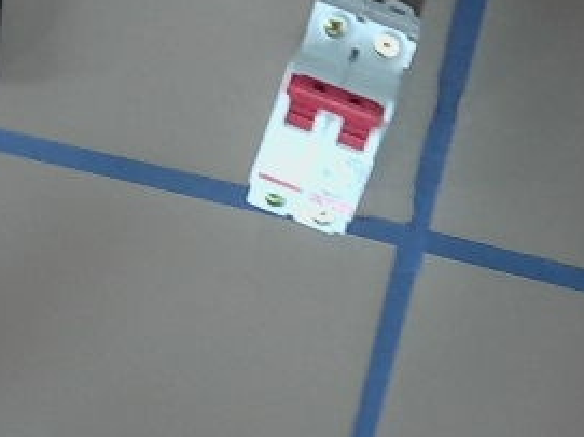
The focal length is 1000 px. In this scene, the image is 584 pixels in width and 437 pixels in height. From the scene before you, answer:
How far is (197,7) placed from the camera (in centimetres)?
36.9

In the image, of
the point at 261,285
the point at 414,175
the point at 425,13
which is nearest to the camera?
the point at 425,13

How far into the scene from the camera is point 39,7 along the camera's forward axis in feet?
1.242

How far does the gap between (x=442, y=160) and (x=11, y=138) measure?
0.566 feet

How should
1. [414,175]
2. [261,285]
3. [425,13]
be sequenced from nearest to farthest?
1. [425,13]
2. [414,175]
3. [261,285]

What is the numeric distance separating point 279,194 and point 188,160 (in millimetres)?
67

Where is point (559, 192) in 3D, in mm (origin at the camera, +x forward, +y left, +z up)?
(378, -102, 10)

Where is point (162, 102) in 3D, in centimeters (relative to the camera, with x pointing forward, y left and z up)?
(38.7, 5.0, 4.5)

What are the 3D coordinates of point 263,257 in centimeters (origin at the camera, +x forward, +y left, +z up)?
(40.7, 1.1, -1.6)

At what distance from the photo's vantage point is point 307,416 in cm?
43.4

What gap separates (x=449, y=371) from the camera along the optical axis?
1.361 feet

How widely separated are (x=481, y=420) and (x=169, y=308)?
0.455 ft

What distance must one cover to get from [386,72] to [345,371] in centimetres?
14.9

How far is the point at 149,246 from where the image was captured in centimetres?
41.2

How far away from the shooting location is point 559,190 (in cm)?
37.7

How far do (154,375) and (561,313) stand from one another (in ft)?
0.569

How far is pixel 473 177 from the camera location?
1.248ft

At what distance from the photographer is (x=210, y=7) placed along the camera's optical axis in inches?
14.51

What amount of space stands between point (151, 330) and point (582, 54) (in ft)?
0.686

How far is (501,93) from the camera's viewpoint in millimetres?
365

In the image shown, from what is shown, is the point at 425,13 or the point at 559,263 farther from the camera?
the point at 559,263
